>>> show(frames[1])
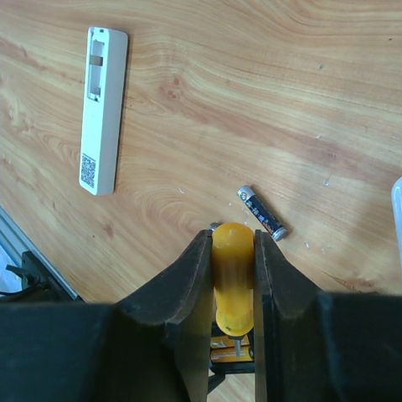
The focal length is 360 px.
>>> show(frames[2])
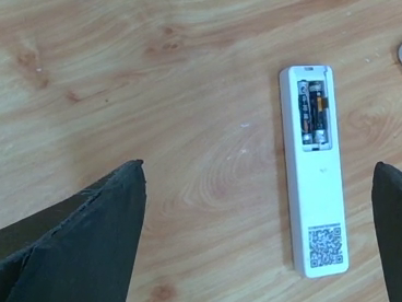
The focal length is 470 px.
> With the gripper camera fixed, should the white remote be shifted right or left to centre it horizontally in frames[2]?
Left.
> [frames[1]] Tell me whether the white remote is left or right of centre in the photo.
Left.
